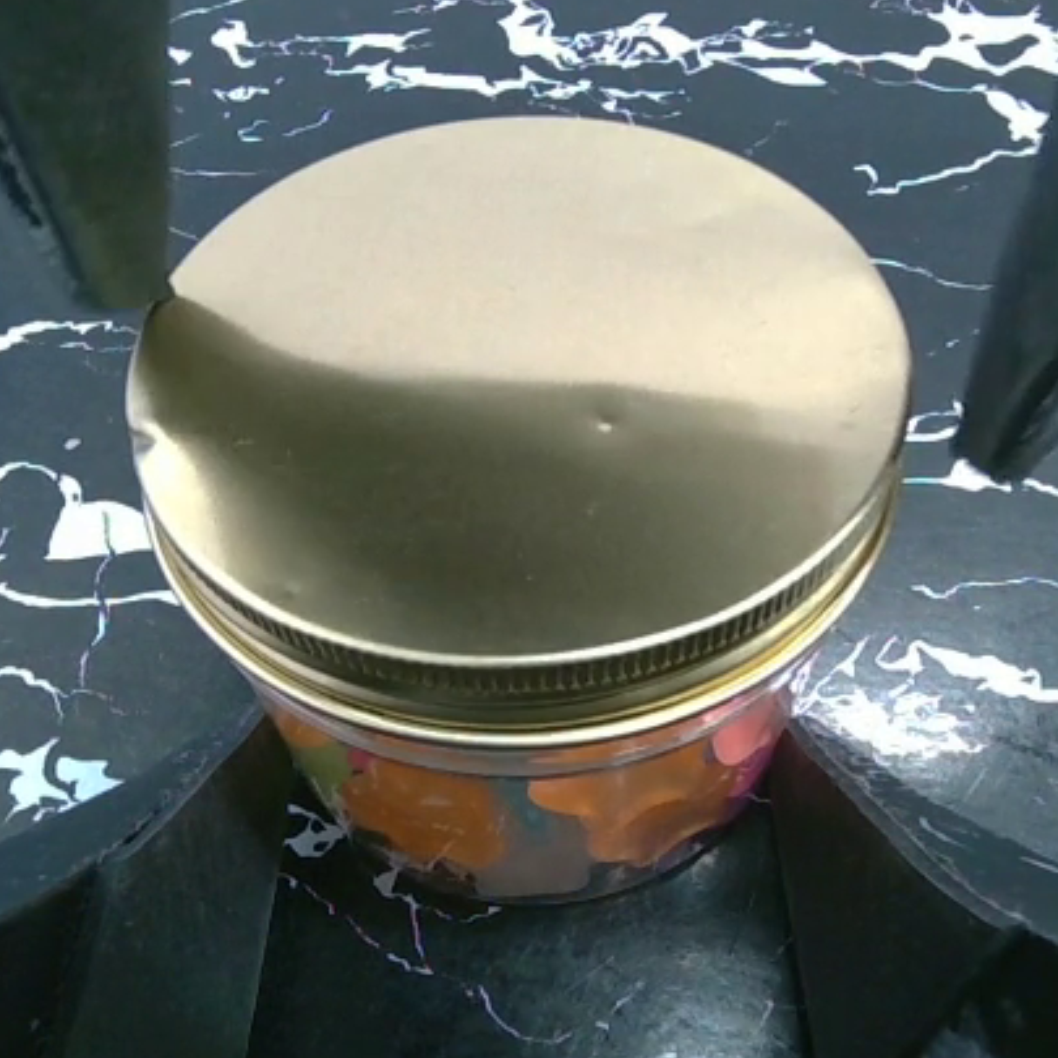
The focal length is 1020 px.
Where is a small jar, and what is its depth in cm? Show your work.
Pixel: (518, 406)
Opposite edges: (172, 300), (816, 642)
Apparent span = √((816 − 172)² + (642 − 300)²) = 729 px
Actual span ≈ 7.7 cm
Depth = focal length × actual span / apparent span = 1020 × 7.7 / 729 = 10.8 cm
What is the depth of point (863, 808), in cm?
10.8
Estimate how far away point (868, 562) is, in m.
0.10
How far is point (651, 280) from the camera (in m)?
0.11
